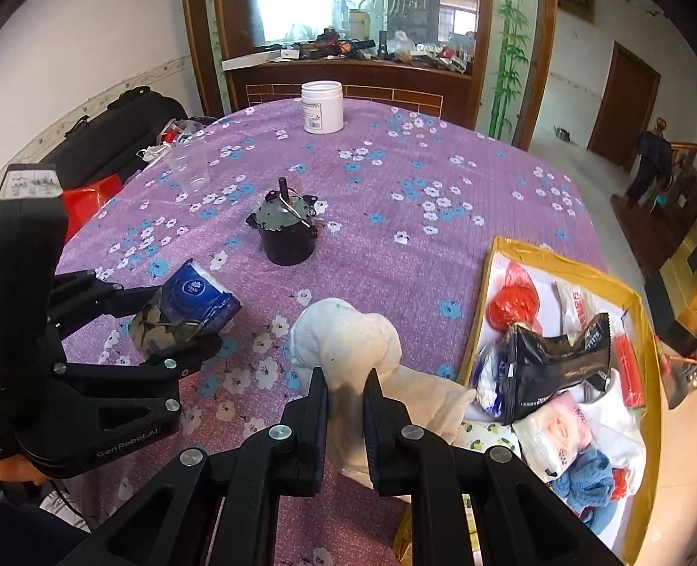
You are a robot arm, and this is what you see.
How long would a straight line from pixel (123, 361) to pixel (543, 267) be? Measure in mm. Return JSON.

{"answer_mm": 474}

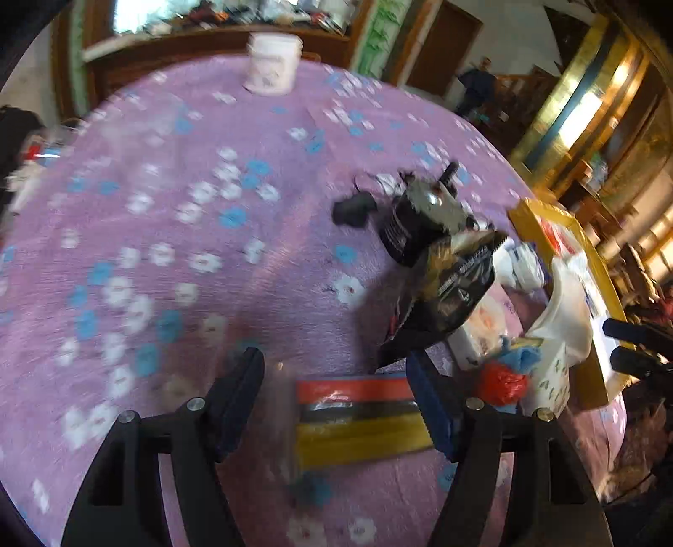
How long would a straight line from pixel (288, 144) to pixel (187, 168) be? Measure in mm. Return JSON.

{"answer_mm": 118}

